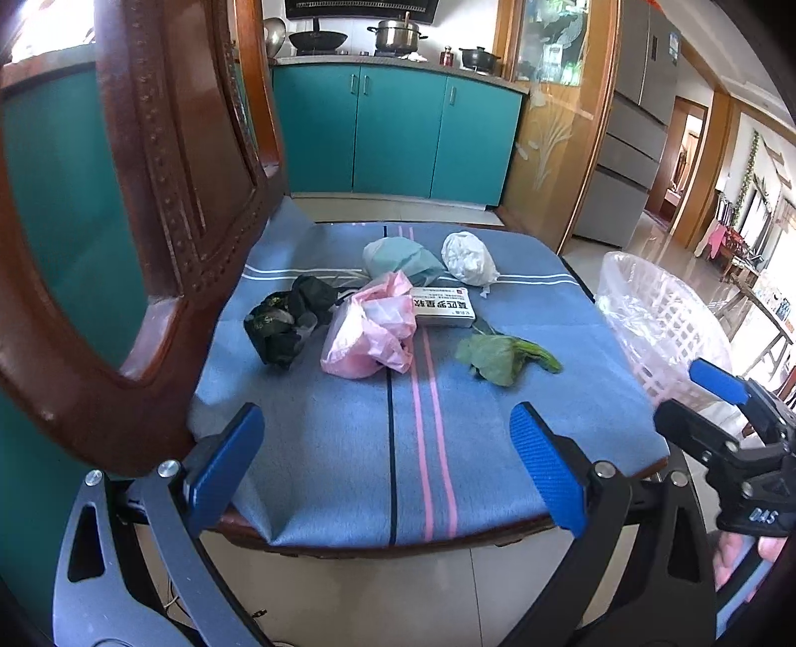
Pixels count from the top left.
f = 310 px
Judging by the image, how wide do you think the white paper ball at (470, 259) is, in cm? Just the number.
4.9
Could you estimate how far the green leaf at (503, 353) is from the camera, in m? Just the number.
0.222
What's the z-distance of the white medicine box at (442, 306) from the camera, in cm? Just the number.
27.5
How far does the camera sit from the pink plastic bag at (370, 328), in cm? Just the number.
19.9
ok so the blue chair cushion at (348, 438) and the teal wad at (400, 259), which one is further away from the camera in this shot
teal wad
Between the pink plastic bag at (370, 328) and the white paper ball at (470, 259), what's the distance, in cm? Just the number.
16.7
